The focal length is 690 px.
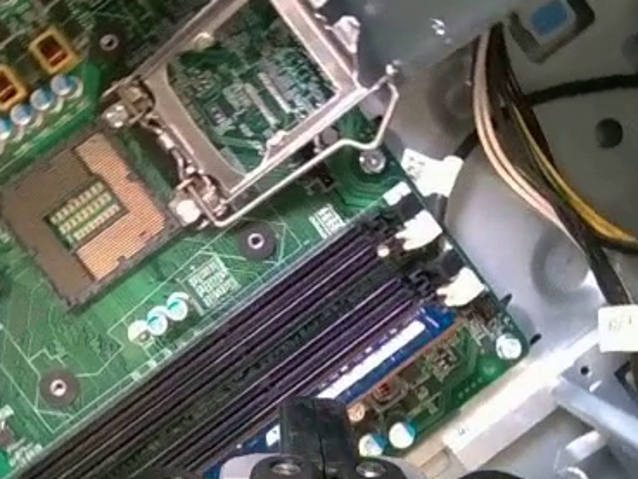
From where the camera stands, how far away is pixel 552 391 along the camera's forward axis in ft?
0.727

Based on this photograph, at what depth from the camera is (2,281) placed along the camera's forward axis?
20.1 centimetres

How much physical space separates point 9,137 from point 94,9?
0.046m

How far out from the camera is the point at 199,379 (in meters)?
0.204

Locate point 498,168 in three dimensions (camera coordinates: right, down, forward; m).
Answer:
(0.056, -0.022, 0.218)

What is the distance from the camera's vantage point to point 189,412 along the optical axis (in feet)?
0.672

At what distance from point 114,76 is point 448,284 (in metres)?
0.117

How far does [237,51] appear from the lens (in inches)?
8.07

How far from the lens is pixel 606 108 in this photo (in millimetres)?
230

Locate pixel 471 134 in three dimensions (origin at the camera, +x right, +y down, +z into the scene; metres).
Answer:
(0.047, -0.033, 0.218)

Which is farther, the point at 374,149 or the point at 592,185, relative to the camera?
the point at 592,185

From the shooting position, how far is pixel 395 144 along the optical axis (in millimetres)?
221

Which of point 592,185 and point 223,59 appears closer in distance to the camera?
point 223,59

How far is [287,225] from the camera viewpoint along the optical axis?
21.0cm

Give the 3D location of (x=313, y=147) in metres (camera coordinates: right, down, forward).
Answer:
(-0.002, -0.027, 0.198)

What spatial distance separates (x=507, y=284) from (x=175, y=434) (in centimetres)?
11.6

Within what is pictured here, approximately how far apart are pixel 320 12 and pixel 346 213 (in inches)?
2.41

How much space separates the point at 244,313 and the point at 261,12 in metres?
0.091

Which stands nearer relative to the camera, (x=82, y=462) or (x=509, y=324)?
(x=82, y=462)

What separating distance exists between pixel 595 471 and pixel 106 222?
18.2 cm

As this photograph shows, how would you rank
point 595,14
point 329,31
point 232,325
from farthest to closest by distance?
1. point 595,14
2. point 232,325
3. point 329,31

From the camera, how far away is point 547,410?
230 mm

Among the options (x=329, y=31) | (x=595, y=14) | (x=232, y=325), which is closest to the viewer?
(x=329, y=31)
